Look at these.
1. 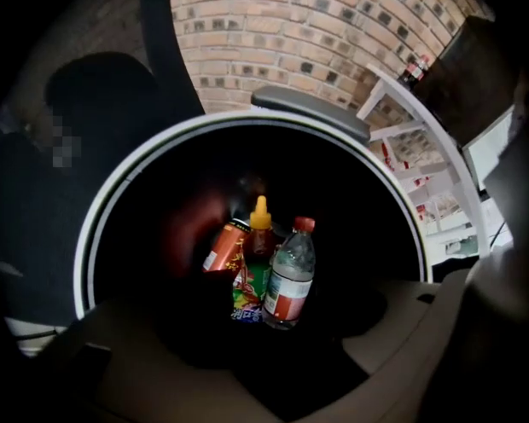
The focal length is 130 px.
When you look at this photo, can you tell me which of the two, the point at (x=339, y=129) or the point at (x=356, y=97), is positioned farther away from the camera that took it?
the point at (x=356, y=97)
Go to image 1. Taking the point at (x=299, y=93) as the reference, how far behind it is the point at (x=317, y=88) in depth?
6 in
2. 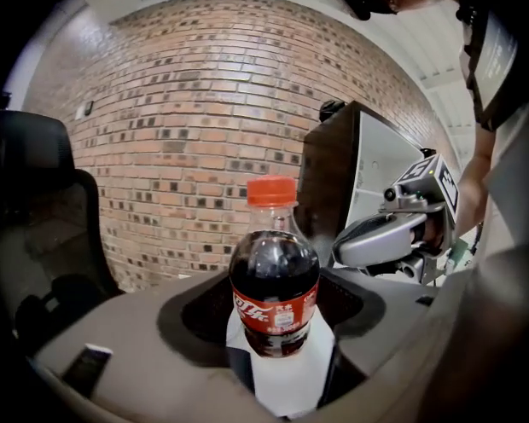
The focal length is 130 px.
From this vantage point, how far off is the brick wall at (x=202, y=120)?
18 in
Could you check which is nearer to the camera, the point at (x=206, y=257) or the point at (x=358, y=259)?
the point at (x=358, y=259)
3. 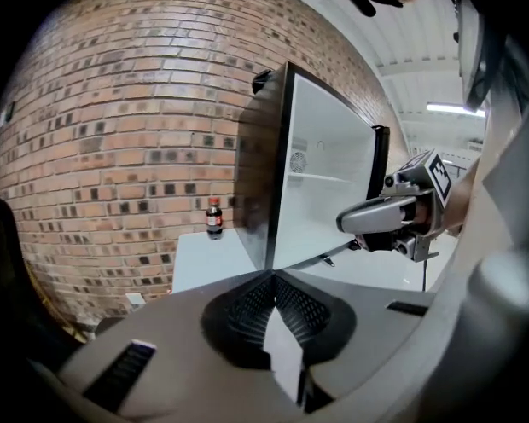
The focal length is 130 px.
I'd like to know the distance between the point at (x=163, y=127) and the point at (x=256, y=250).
20 in
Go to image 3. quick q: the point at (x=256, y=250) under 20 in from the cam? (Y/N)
Y
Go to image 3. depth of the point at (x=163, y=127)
13 in
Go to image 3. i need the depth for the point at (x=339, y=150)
18 in
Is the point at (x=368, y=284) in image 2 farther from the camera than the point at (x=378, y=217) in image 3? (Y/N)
N
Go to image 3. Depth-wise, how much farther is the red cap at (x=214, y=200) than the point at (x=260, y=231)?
6 in
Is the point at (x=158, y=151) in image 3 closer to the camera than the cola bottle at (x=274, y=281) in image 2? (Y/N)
N
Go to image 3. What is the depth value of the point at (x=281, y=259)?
11 in
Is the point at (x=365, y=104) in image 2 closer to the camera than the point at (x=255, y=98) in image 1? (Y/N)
N
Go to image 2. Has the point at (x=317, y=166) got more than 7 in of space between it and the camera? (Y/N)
Y
